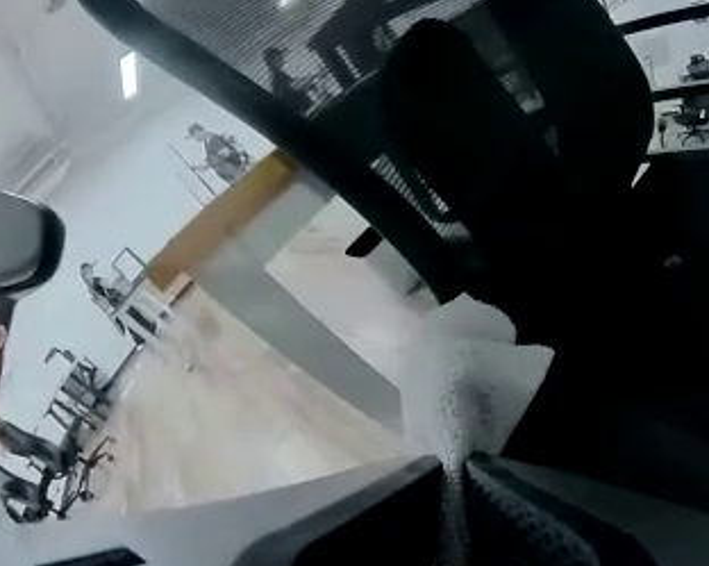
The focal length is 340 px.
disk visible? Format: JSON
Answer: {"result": false}
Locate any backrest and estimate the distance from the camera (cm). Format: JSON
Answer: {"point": [407, 46], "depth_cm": 25}
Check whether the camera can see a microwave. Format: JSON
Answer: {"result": false}
